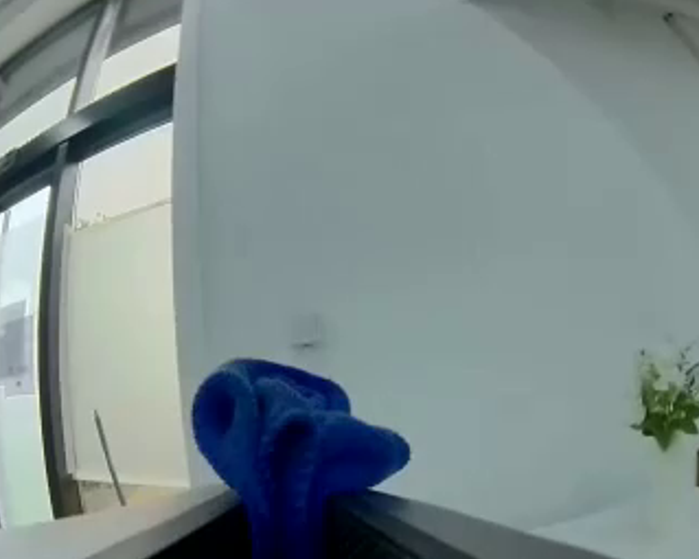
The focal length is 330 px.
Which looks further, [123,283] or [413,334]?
[123,283]

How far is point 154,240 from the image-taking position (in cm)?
131.9

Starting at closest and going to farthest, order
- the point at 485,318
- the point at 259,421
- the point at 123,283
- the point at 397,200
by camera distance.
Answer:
the point at 259,421, the point at 485,318, the point at 397,200, the point at 123,283

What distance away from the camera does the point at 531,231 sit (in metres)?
0.84

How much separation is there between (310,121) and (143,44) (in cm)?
179.3

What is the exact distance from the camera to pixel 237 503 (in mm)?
77

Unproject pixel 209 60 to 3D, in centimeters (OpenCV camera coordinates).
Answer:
(-50.5, -86.4, 110.4)

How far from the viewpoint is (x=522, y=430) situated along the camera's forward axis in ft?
2.36

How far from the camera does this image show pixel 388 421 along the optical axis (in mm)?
746

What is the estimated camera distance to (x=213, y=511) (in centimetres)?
7.0

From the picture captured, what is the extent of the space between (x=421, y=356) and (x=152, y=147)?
161.5 cm

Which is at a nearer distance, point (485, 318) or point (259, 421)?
point (259, 421)

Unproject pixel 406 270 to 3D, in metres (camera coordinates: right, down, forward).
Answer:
(0.143, -0.023, 0.838)

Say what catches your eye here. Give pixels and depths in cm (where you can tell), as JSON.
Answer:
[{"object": "white vase", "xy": [675, 468]}, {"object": "blue cloth", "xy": [283, 503], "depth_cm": 8.1}, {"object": "small plant", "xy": [665, 389]}]

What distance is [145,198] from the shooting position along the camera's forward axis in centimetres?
139.6

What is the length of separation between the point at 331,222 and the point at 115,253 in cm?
114.2

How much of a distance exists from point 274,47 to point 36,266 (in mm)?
1646

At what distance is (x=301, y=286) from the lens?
84.8 cm
